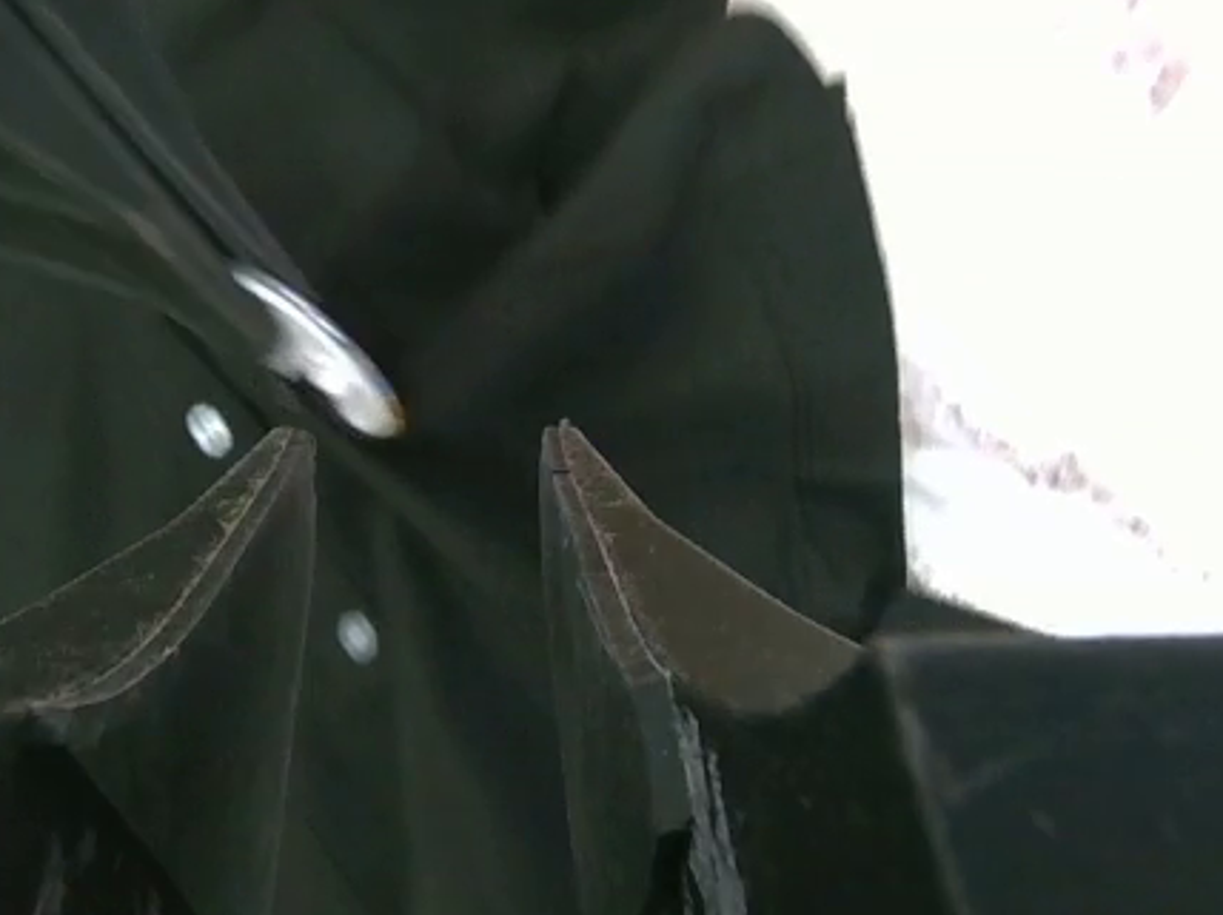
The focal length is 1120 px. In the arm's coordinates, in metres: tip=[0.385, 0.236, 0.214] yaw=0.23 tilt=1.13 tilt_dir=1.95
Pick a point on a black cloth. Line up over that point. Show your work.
Black cloth: pixel (446, 72)
Spot straight below the gripper: (640, 521)
Gap right in the picture ≈ -0.057 m
Gap up in the picture ≈ 0.147 m
Picture right, in the arm's axes = (cos(yaw), sin(yaw)) = (cos(0.23), sin(0.23)) = (0.974, 0.228)
Picture up, in the arm's axes = (-sin(yaw), cos(yaw)) = (-0.228, 0.974)
Move = gap right × picture right + gap up × picture up = -0.057 × (0.974, 0.228) + 0.147 × (-0.228, 0.974) = (-0.089, 0.130) m
Target = tip + move = (0.385, 0.236) + (-0.089, 0.130) = (0.296, 0.366) m
Length of the move = √((-0.089)² + 0.130²) = 0.158 m
Lined up before moving (within 0.02 m)? 0.158 ≥ 0.02, so no
